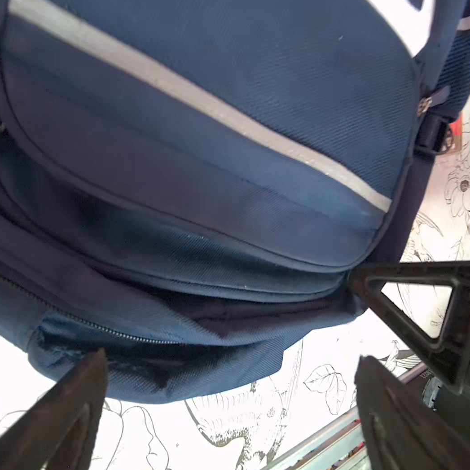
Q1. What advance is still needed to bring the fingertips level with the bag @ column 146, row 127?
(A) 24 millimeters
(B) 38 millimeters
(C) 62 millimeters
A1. (C) 62 millimeters

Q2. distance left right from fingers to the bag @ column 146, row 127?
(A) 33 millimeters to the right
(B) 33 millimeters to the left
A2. (B) 33 millimeters to the left

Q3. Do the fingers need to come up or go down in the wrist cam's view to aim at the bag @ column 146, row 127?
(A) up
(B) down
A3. (A) up

